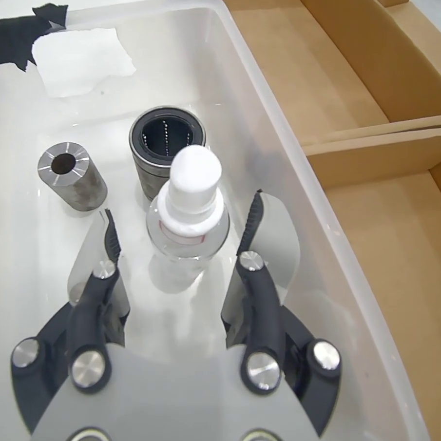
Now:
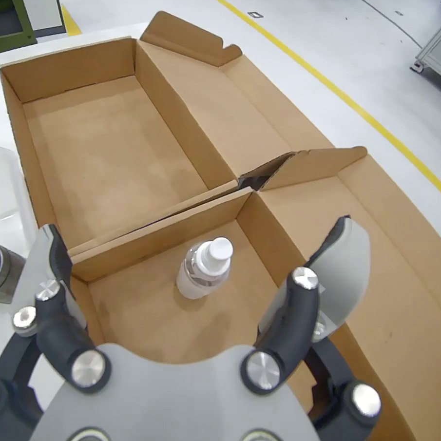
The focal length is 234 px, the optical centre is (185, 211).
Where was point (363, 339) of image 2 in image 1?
out of view
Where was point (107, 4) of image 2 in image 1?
out of view
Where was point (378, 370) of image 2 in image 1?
out of view
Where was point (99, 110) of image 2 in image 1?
[258, 21]
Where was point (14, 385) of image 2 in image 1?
on the gripper
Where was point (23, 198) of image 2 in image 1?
[248, 55]
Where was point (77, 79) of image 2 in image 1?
out of view
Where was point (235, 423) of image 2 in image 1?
on the gripper
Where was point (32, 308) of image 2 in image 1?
on the gripper
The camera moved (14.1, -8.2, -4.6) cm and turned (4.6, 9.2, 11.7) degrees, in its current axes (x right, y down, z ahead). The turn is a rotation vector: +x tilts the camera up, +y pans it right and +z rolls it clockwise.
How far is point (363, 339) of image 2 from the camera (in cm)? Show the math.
In image 1: out of view, so can't triangulate
Estimated depth ≈ 20.4 cm
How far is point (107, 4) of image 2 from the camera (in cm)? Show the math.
In image 1: out of view, so can't triangulate
Estimated depth ≈ 177.6 cm
